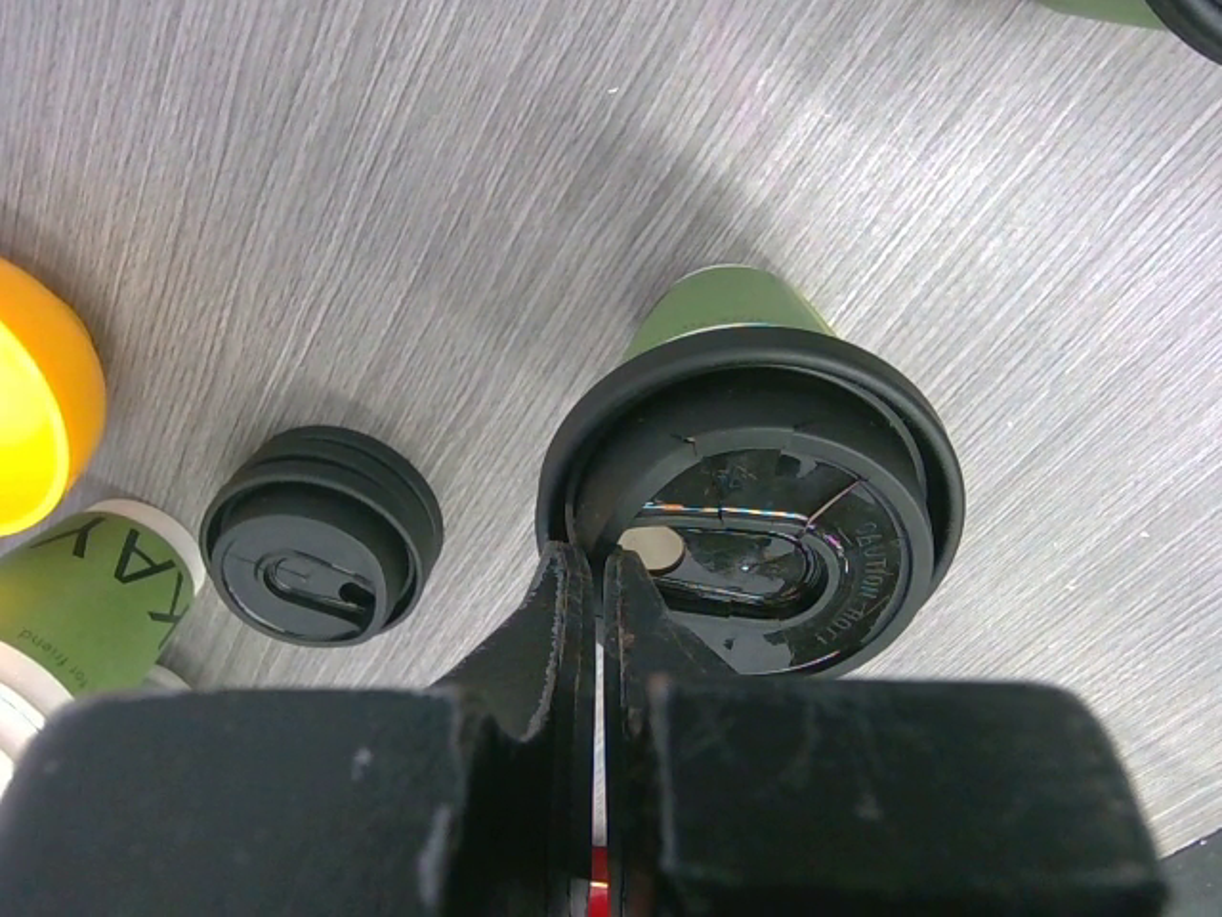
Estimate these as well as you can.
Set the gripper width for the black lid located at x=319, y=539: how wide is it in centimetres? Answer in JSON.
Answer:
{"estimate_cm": 8.6}
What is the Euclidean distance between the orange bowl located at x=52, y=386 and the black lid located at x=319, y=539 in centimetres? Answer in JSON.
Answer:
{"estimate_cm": 9.8}
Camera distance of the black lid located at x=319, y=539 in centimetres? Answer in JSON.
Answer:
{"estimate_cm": 27.8}
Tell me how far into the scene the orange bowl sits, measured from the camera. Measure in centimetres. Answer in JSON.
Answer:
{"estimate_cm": 24.3}
